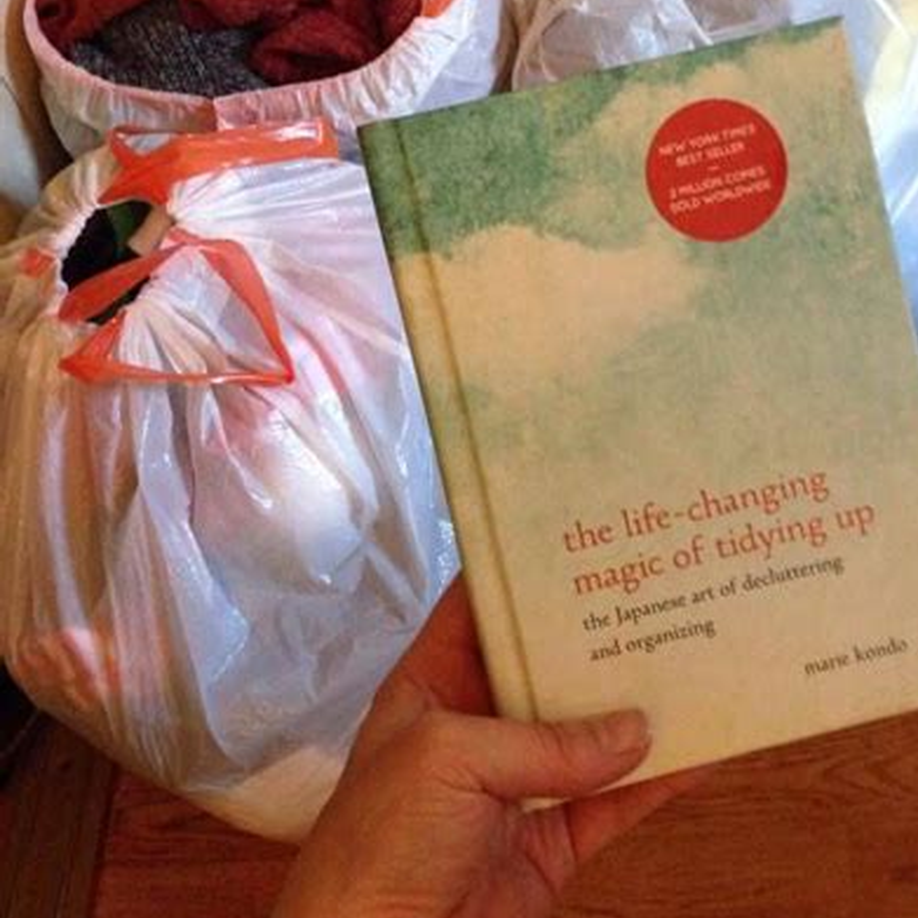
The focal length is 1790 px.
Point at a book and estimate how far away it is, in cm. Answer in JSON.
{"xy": [679, 395], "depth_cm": 47.5}
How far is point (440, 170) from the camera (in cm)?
46.1
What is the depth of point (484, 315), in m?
0.468
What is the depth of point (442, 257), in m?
0.465
